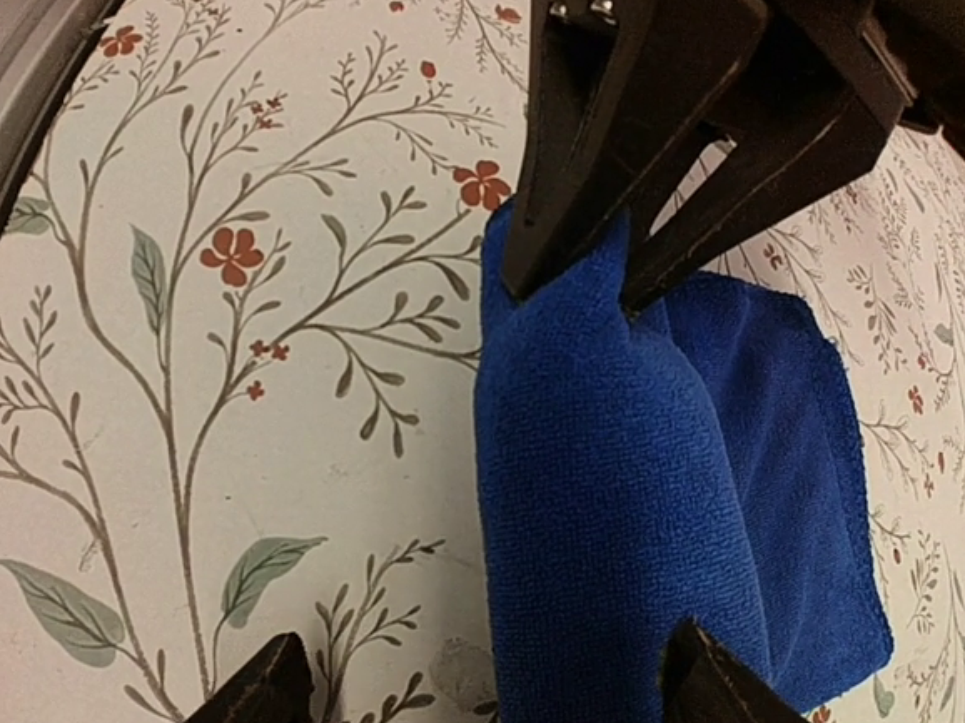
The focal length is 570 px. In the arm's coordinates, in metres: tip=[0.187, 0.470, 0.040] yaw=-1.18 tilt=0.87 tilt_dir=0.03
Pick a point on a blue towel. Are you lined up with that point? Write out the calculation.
Blue towel: pixel (671, 461)
Where the gripper would land if lowered vertically: (435, 643)
Error right in the picture ≈ 0.030 m
Error up in the picture ≈ 0.035 m
Picture right, in the arm's axes = (cos(yaw), sin(yaw)) = (cos(-1.18), sin(-1.18)) = (0.381, -0.925)
Picture up, in the arm's axes = (-sin(yaw), cos(yaw)) = (0.925, 0.381)
Move = error right × picture right + error up × picture up = 0.030 × (0.381, -0.925) + 0.035 × (0.925, 0.381) = (0.044, -0.014) m
Target = tip + move = (0.187, 0.470) + (0.044, -0.014) = (0.231, 0.456) m
Distance to move = √(0.044² + (-0.014)²) = 0.046 m
Lined up (within 0.02 m)? 0.046 ≥ 0.02, so no
